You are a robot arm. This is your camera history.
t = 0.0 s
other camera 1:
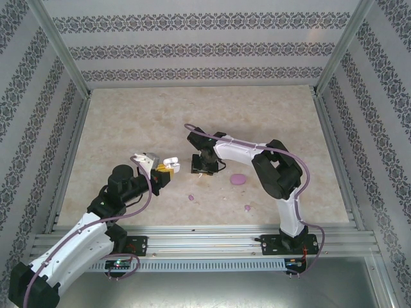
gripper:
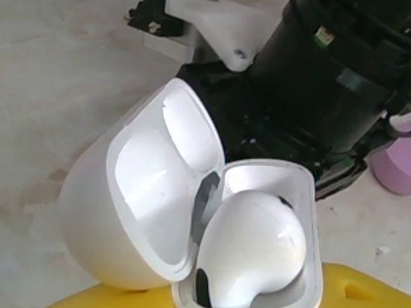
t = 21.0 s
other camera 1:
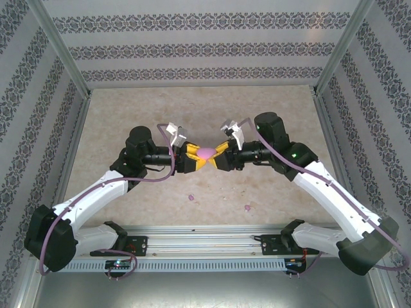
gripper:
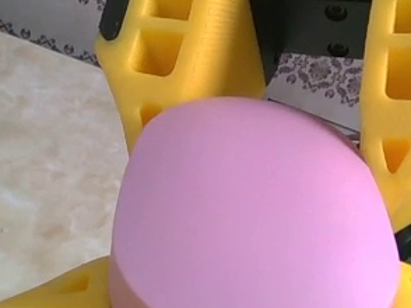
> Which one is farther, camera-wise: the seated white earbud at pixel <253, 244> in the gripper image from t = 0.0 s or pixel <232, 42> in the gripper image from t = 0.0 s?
Pixel <232, 42> in the gripper image from t = 0.0 s
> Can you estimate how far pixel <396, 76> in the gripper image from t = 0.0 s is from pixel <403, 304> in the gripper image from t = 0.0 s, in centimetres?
~13.3 cm
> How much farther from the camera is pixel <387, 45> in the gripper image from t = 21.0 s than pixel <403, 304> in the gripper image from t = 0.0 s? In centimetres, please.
2.2 cm
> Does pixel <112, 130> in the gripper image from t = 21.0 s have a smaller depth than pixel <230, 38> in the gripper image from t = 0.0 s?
Nope
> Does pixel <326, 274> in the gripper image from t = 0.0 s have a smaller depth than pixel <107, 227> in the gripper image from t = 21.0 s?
Yep
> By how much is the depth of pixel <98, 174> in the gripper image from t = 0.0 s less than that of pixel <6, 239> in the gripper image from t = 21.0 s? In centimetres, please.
37.4 cm
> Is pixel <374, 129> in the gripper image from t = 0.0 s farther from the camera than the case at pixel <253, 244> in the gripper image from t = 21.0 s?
Yep
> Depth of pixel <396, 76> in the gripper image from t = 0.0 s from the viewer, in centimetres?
~19.2 cm
